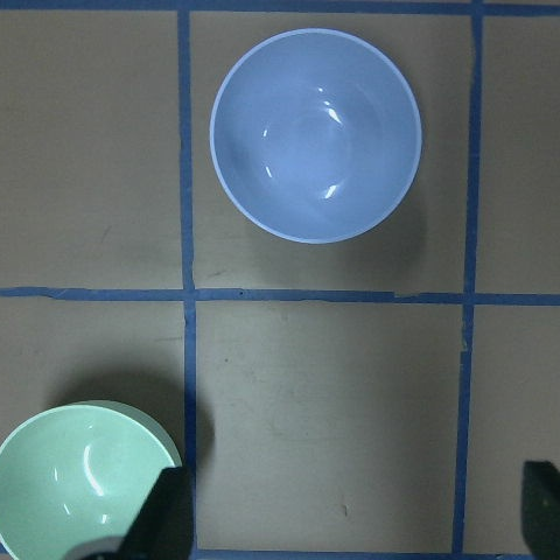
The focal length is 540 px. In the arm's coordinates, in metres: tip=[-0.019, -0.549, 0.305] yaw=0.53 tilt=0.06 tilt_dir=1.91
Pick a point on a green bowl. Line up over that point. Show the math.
Green bowl: pixel (72, 475)
Going straight down, the gripper lands at: (324, 328)
Gap right in the picture ≈ -0.223 m
Gap up in the picture ≈ -0.123 m
Picture right, in the arm's axes = (cos(yaw), sin(yaw)) = (cos(0.53), sin(0.53)) = (0.863, 0.506)
Picture up, in the arm's axes = (-sin(yaw), cos(yaw)) = (-0.506, 0.863)
Move = gap right · picture right + gap up · picture up = -0.223 · (0.863, 0.506) + (-0.123) · (-0.506, 0.863) = (-0.130, -0.219) m
Goal = tip + move = (-0.019, -0.549) + (-0.130, -0.219) = (-0.149, -0.768) m
Length of the move = √((-0.130)² + (-0.219)²) = 0.255 m
Lined up to begin with (within 0.02 m)? 0.255 ≥ 0.02, so no
